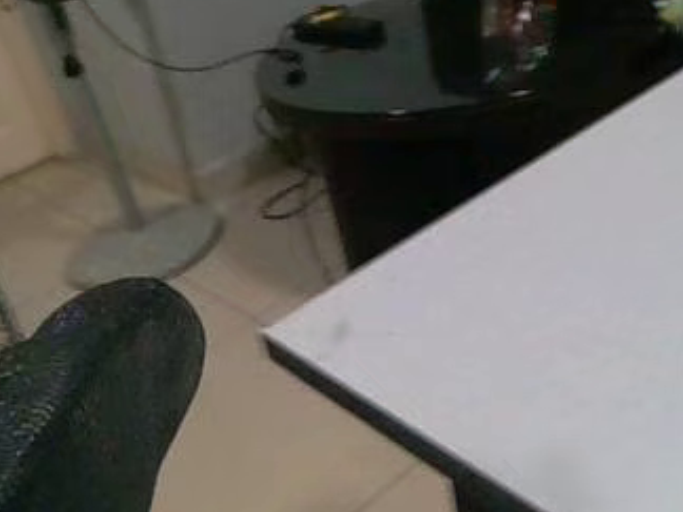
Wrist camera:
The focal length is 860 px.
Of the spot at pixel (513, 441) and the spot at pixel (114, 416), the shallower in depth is the spot at pixel (114, 416).
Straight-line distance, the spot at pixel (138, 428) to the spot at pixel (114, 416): 0.6 cm.
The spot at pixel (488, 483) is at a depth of 29.8 cm.
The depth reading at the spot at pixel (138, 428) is 8.1 cm.
